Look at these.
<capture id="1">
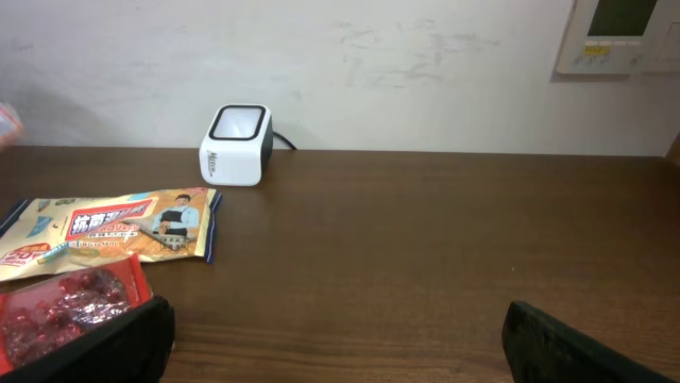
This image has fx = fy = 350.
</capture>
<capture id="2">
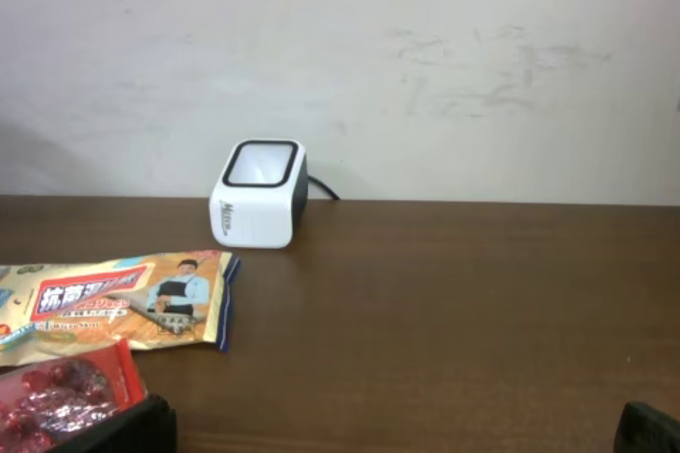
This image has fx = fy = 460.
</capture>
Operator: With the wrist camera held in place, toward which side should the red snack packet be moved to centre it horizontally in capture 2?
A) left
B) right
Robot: B
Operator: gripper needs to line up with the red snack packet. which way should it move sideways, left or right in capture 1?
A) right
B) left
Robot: B
